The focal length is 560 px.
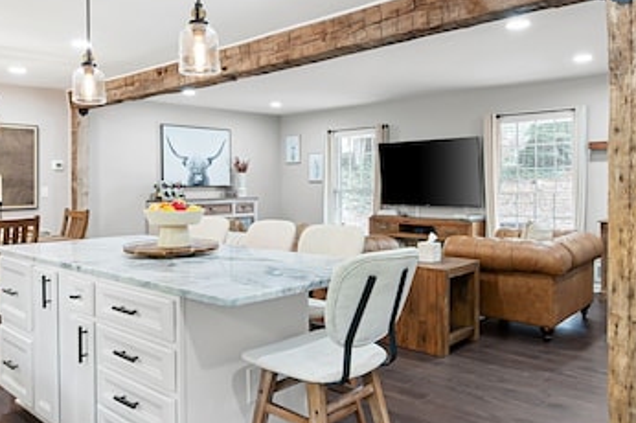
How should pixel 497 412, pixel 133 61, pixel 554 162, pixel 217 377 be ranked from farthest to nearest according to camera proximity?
pixel 554 162 → pixel 133 61 → pixel 497 412 → pixel 217 377

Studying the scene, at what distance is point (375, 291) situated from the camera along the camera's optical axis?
1.82 metres

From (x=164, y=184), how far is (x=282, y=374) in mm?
6793

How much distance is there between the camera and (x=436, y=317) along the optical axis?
162 inches

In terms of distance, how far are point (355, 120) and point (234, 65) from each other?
4.17 metres

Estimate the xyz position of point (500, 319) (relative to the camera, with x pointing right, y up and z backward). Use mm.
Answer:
(1516, -884, -4652)

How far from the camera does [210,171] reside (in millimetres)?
8979

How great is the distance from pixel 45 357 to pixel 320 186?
690 cm

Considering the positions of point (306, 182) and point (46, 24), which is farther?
point (306, 182)

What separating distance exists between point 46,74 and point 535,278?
17.8ft

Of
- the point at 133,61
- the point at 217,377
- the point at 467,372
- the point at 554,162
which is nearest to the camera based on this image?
the point at 217,377

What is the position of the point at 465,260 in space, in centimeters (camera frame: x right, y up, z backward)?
(122, -39, -459)

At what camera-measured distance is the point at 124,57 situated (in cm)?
539

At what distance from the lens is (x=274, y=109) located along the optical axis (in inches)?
361

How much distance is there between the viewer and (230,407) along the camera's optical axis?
2096 mm

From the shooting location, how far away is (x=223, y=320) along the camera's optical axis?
206 cm

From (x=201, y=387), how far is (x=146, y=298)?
38cm

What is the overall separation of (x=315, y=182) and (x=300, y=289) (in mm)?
7574

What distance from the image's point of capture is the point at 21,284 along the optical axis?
118 inches

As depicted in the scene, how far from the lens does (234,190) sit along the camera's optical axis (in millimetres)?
9424

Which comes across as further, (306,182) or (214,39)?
(306,182)

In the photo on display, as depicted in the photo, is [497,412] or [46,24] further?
[46,24]

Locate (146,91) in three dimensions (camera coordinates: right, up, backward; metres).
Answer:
(-1.84, 1.30, -5.97)
